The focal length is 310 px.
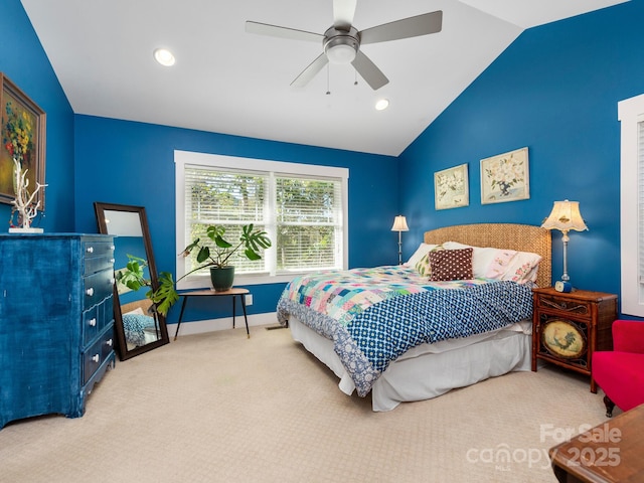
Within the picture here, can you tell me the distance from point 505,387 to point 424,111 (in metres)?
3.26

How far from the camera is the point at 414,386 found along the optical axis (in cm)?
208

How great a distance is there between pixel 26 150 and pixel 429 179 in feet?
13.9

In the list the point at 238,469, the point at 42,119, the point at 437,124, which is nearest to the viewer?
the point at 238,469

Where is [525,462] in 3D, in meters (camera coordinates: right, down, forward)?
(0.99, 1.08, 1.50)

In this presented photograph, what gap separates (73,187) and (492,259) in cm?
434

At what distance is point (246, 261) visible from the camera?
13.1 ft

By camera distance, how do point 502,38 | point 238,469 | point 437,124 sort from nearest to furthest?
point 238,469 < point 502,38 < point 437,124

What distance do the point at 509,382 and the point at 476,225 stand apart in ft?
5.89

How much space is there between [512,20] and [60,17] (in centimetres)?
371

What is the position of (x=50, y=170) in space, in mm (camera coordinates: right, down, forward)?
(-2354, -616, 2674)

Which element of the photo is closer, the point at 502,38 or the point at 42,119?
the point at 42,119

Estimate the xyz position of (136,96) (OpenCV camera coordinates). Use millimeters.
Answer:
(-1891, -1481, 3137)

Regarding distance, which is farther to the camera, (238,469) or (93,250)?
(93,250)

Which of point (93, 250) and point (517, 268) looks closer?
point (93, 250)

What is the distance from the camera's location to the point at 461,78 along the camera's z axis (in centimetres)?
352

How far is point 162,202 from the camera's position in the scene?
359 centimetres

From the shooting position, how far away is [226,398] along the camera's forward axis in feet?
7.06

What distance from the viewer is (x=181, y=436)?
1.74 meters

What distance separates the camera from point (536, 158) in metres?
2.98

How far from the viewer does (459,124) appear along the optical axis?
3.82 m

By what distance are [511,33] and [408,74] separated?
39.6 inches

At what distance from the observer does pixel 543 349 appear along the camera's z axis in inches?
97.0
